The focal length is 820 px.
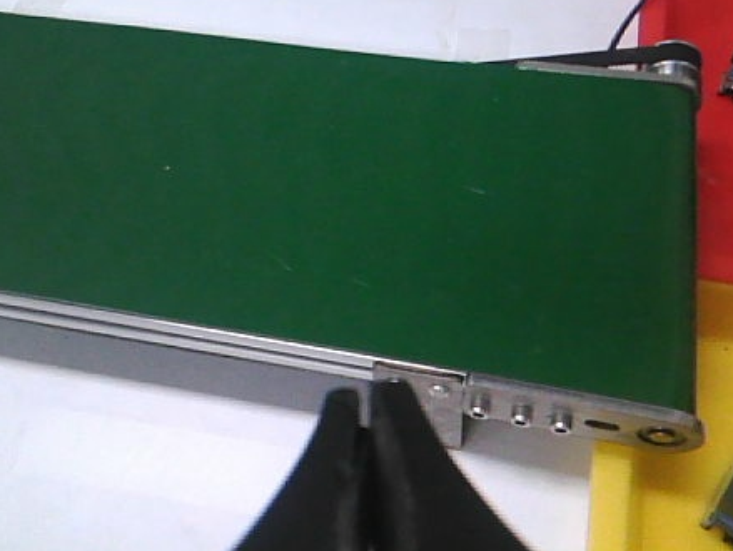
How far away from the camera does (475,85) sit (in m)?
0.359

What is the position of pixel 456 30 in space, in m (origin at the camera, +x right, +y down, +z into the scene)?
(0.053, -0.143, 0.475)

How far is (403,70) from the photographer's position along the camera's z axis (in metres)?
0.366

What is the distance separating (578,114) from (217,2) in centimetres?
25.9

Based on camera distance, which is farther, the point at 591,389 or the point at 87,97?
the point at 87,97

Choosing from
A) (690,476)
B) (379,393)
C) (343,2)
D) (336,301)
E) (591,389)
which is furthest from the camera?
(343,2)

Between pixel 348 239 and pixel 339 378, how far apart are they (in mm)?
54

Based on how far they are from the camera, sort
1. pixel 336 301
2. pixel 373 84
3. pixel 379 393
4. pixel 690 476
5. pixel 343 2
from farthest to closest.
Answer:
pixel 343 2 > pixel 373 84 > pixel 690 476 > pixel 336 301 > pixel 379 393

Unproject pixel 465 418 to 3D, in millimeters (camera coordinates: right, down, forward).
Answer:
(38, 55, 325)

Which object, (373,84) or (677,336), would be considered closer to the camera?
(677,336)

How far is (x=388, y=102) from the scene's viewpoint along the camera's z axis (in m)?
0.357

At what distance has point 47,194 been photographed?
1.126 feet

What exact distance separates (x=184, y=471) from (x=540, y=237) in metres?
0.177

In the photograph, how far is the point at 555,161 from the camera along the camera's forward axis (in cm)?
33.6

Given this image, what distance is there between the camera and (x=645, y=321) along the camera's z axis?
297mm

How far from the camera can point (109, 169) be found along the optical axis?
1.142ft

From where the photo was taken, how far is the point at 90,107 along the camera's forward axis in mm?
366

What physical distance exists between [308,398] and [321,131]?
11.8 cm

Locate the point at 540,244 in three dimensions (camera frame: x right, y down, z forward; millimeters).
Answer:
(67, -12, 316)

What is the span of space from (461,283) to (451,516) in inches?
9.14

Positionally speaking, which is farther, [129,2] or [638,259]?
[129,2]

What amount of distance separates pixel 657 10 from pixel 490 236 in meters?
0.197

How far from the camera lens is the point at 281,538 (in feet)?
0.255
